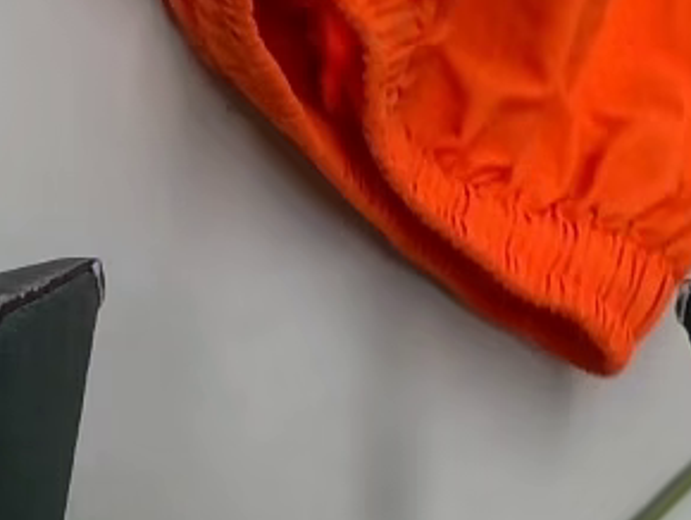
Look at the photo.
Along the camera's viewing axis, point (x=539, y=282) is 0.188 m out.
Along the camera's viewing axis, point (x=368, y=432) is 0.177 m out.
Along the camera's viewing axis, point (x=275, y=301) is 0.175 m out.
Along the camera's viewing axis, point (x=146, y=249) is 0.164 m out.
